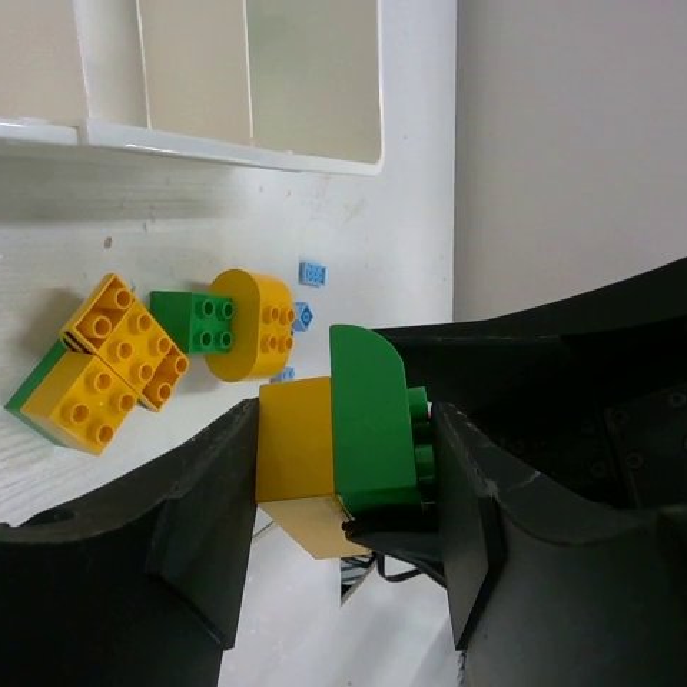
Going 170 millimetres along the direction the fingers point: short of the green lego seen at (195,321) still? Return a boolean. false
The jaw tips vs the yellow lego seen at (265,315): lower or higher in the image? lower
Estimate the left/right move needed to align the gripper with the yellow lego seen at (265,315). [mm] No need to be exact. left by 55
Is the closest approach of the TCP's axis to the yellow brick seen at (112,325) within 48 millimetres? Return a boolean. false
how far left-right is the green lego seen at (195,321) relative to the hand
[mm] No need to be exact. left by 87
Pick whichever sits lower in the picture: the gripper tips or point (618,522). point (618,522)
